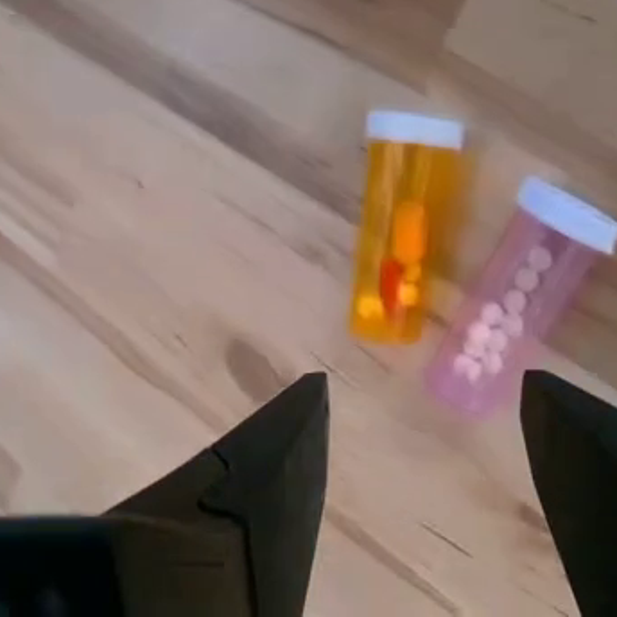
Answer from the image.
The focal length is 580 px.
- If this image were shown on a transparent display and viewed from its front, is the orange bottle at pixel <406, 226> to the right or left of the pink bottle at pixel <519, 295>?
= left
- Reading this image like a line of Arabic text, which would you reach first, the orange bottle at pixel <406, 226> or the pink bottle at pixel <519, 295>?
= the pink bottle
